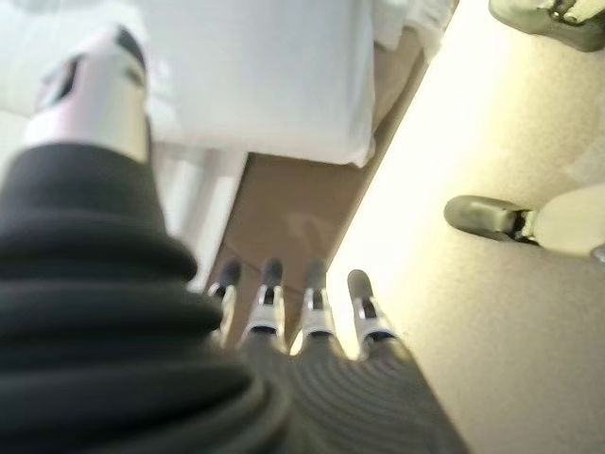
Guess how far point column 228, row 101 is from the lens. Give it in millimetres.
It's 294 mm away.
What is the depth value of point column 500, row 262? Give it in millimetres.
The depth is 498 mm.
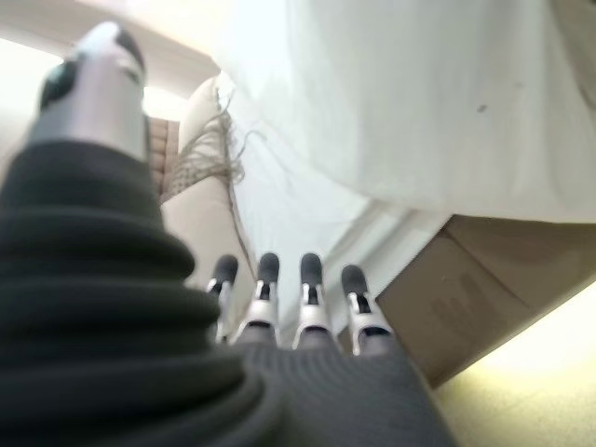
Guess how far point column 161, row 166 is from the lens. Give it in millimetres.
It's 1662 mm away.
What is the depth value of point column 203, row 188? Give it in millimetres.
The depth is 1070 mm.
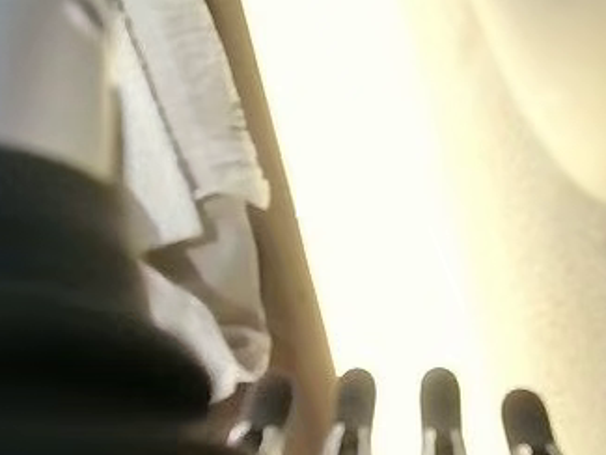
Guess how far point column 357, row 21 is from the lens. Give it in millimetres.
It's 755 mm away.
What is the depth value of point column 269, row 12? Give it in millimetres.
The depth is 698 mm.
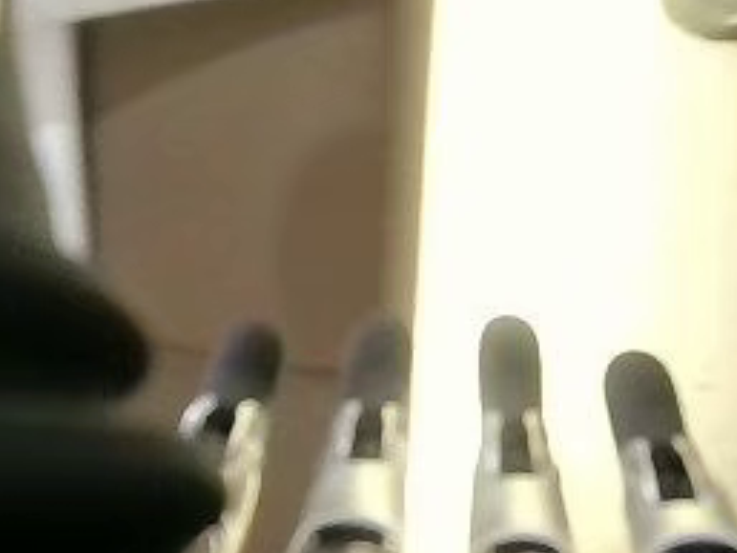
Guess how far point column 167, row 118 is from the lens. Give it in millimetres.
It's 493 mm away.
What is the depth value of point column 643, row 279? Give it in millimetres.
The depth is 626 mm.
